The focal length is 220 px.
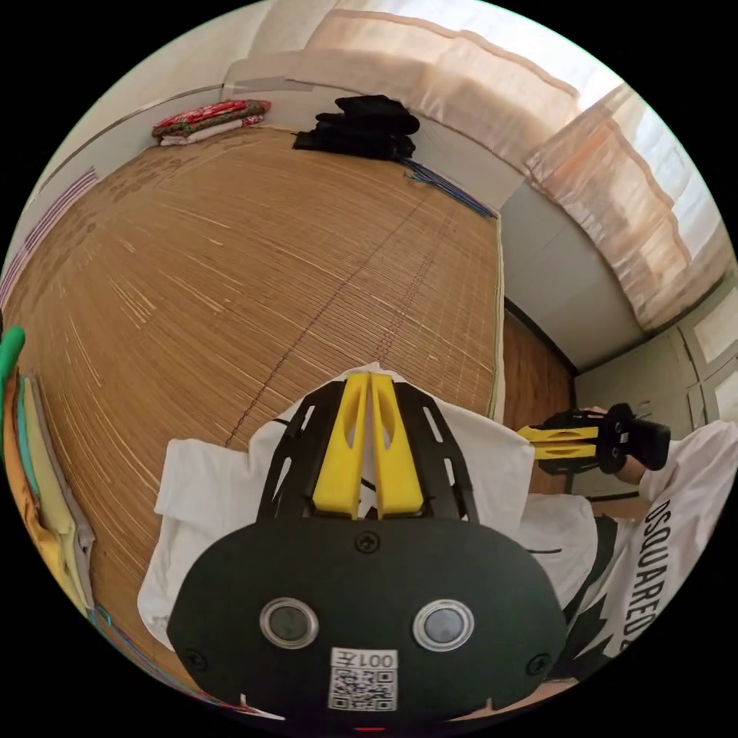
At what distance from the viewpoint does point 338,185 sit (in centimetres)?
41.7

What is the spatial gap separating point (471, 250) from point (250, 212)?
0.514 m

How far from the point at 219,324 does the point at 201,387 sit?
0.080 metres

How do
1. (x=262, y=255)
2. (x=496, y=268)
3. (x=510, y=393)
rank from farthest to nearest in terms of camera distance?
(x=510, y=393)
(x=496, y=268)
(x=262, y=255)

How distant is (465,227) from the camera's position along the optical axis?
0.524m

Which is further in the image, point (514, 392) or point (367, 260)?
point (514, 392)

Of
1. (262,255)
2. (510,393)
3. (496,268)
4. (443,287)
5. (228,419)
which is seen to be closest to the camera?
(228,419)

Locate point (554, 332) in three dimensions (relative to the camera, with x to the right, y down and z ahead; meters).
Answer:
(1.437, -0.346, 1.345)

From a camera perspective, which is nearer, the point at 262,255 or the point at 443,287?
the point at 262,255

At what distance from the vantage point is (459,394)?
27.9 centimetres

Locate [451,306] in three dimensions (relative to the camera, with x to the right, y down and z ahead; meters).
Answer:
(0.134, -0.120, 0.348)

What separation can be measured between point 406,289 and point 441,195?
589mm

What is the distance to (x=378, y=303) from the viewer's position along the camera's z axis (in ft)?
0.971

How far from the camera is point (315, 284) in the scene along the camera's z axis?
276 mm

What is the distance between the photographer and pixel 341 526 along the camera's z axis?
1.95 inches

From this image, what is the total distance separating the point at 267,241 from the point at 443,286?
0.312m

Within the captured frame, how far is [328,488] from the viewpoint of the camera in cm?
6.5

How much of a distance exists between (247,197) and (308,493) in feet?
1.782

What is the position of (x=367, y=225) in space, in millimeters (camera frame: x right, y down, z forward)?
(-14, -299, 371)

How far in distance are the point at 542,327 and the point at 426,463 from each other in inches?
74.31

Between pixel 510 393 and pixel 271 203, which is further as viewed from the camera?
pixel 510 393

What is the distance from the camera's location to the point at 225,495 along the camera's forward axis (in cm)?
14.3

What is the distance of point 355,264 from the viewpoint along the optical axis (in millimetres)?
316
